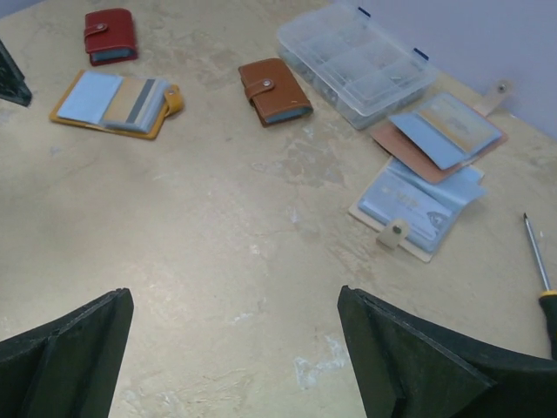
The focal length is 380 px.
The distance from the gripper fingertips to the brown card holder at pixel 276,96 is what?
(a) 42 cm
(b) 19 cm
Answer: a
